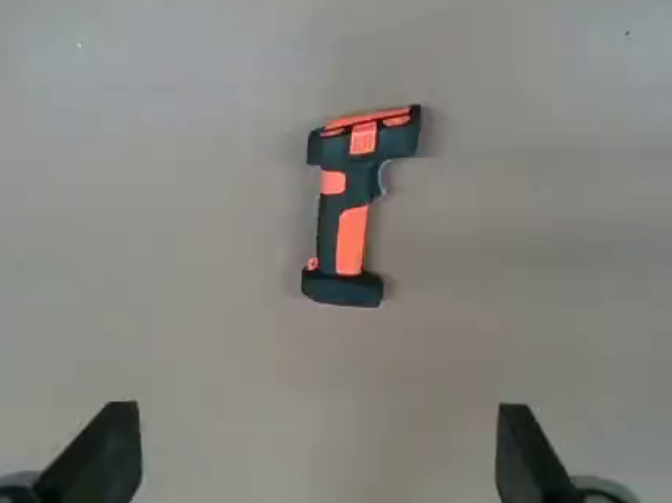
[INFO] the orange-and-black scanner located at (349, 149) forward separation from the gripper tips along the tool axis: 0.404 metres
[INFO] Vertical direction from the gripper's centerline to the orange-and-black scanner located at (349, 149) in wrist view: up
